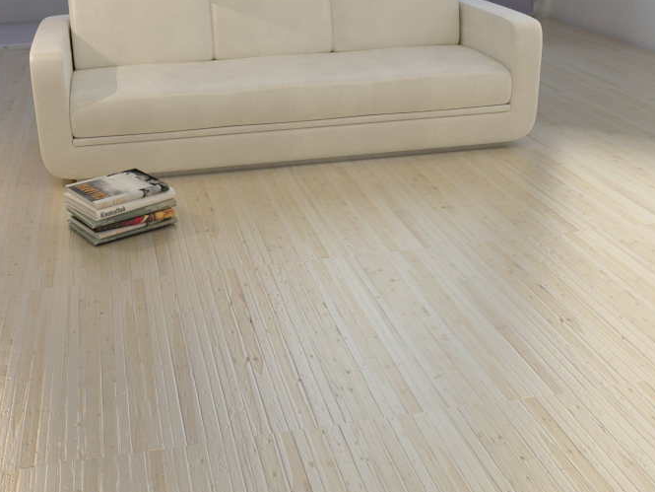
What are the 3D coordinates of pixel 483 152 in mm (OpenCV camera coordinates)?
(692, -419, 3930)

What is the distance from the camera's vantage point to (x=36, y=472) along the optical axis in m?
1.90

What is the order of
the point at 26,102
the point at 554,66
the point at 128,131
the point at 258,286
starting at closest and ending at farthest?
the point at 258,286, the point at 128,131, the point at 26,102, the point at 554,66

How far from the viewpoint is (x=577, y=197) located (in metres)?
3.41

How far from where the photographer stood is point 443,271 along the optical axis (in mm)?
2815

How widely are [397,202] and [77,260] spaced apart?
122cm

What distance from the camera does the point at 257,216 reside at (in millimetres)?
3248

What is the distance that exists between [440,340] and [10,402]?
3.72 ft

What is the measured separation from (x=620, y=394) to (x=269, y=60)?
2341mm

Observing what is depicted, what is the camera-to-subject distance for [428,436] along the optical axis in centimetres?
203

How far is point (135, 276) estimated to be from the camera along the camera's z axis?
9.13 ft

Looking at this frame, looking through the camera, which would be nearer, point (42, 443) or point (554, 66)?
point (42, 443)

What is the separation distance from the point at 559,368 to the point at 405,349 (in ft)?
1.30

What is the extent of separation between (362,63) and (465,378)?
6.60 ft

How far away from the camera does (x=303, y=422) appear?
207 cm

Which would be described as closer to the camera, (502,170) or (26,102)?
(502,170)

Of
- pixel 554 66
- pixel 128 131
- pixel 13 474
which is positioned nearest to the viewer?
pixel 13 474

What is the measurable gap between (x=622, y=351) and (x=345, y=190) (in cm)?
141

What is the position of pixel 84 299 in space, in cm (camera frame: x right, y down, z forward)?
(-74, 16, 264)

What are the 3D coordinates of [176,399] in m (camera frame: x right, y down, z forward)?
(-0.37, 0.38, 2.15)

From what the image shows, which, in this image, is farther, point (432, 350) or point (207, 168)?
point (207, 168)

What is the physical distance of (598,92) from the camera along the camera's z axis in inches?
193

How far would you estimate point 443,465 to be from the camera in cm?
194
